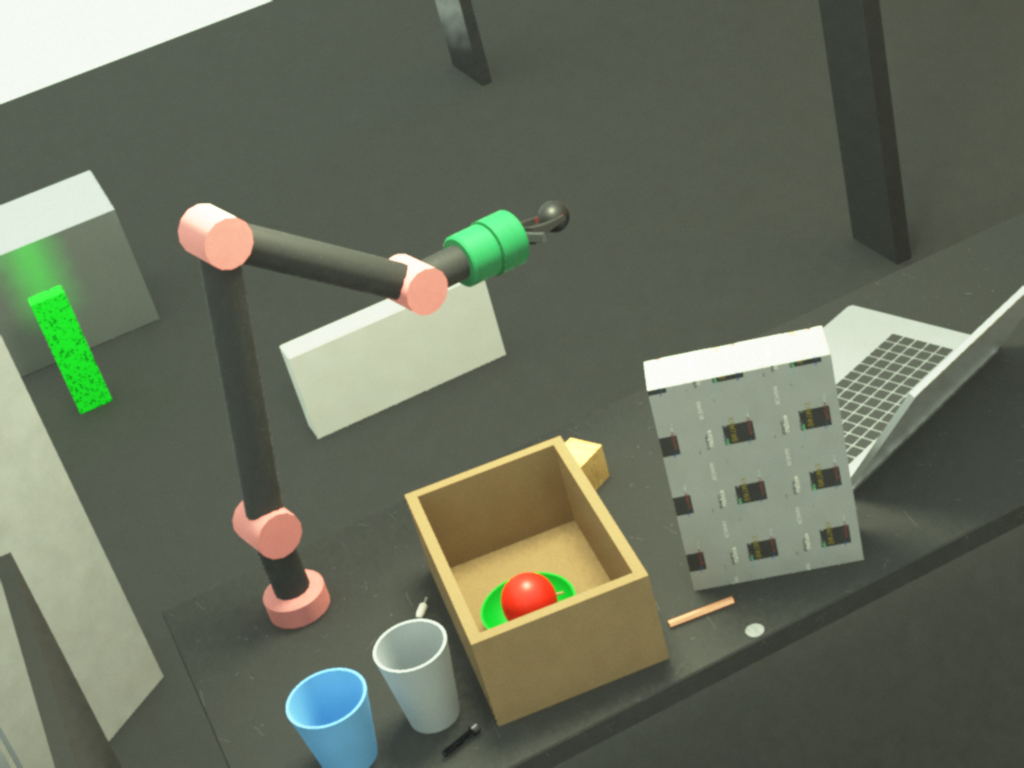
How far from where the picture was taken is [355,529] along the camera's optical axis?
2.147 metres

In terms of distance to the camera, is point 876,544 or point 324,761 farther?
point 876,544

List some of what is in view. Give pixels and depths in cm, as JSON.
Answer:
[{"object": "cup", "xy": [329, 706], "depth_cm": 180.5}, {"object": "ball", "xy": [553, 213], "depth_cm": 206.3}]

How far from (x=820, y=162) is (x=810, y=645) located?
1682mm

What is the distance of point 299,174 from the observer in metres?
4.710

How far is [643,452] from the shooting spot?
84.12 inches

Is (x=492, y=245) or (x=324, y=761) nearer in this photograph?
(x=324, y=761)

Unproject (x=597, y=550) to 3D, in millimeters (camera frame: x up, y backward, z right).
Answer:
(-196, -1951, 100)

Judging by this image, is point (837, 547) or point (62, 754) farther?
point (837, 547)

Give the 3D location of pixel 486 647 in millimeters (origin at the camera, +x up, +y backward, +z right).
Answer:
(-275, -1730, -27)

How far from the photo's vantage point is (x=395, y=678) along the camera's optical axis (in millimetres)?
1748

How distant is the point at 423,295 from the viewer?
1.945 metres

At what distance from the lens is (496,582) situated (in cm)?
198.4

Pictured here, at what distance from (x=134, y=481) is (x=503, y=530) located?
173.4 centimetres

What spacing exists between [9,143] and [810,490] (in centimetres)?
427.5

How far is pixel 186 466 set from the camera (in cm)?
356.3

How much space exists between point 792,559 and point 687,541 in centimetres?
12.2

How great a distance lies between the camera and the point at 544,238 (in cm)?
199.5
